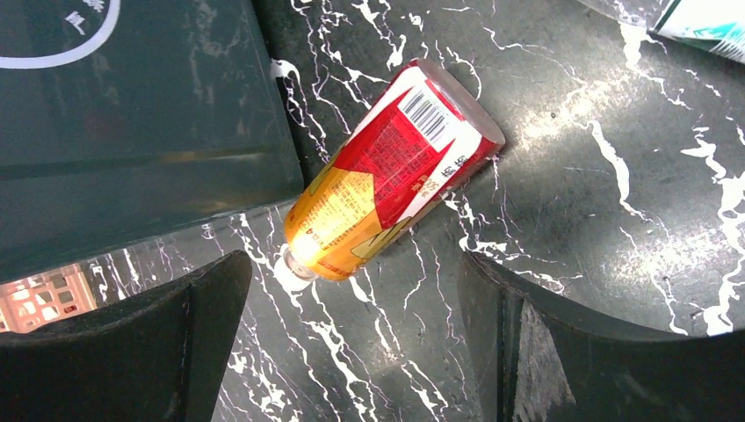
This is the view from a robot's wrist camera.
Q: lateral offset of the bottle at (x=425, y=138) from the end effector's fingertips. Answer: Right 3.6 centimetres.
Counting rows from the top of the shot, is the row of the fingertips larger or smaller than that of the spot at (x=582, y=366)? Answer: Smaller.
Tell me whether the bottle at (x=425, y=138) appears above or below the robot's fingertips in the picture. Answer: Above.
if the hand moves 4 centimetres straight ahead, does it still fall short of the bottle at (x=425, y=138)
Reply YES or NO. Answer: YES.
